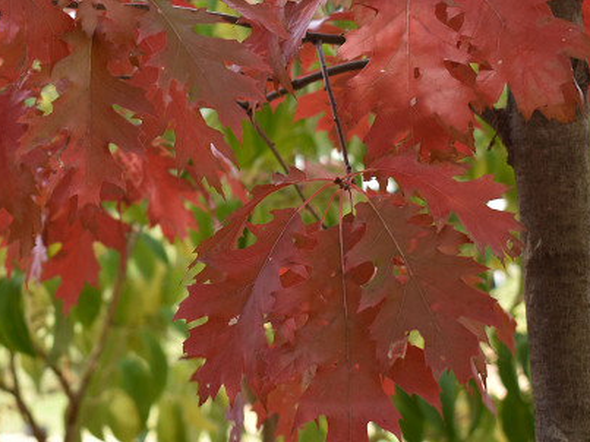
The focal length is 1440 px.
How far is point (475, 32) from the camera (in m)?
1.049
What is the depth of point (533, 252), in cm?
121.0
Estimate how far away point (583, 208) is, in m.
1.208
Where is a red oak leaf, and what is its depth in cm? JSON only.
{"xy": [423, 289], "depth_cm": 100.1}
